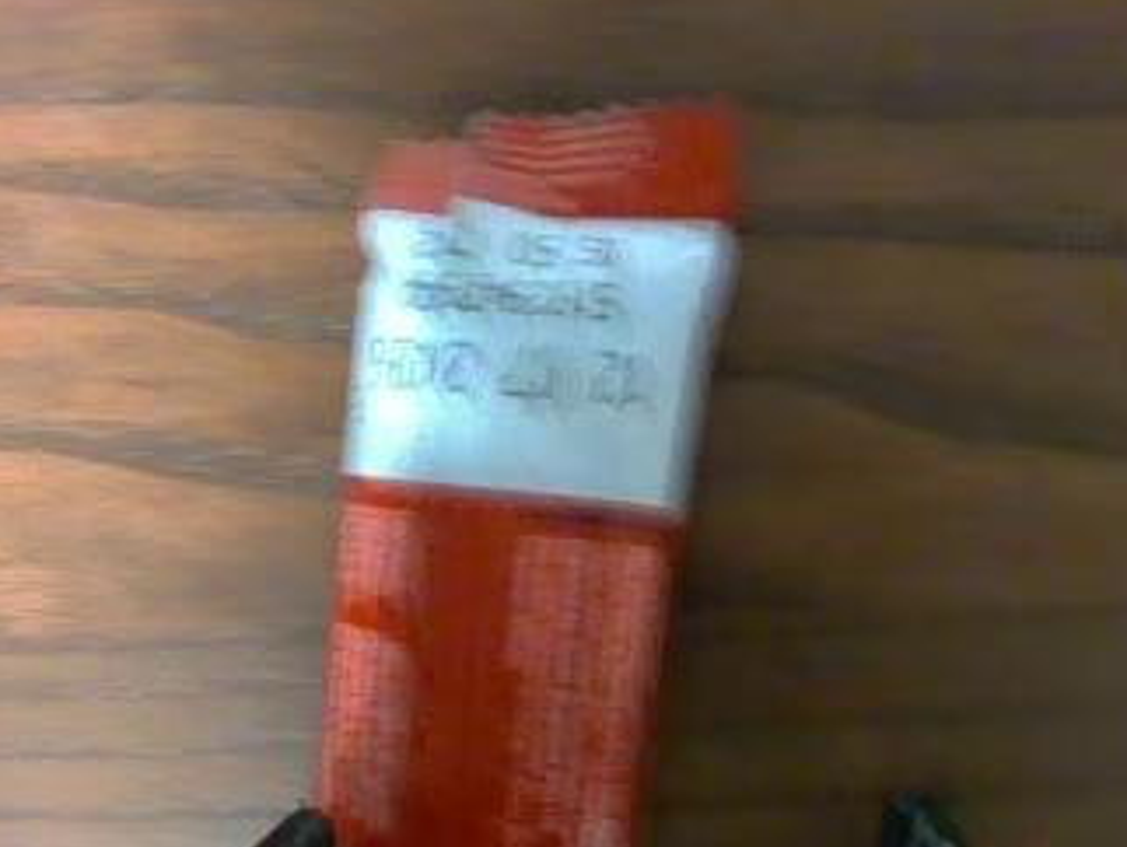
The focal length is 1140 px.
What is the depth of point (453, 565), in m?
0.094
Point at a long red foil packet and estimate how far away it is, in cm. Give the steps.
Location: (544, 229)
Opposite edges: (340, 601), (661, 626)
Size in pixels = sqrt((661 - 340)**2 + (626 - 601)**2) = 322 px
True size ~ 2.8 cm
Depth = focal length * true size / size in pixels = 1140 * 2.8 / 322 = 9.9 cm
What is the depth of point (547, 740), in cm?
9.2
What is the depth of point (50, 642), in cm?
11.2
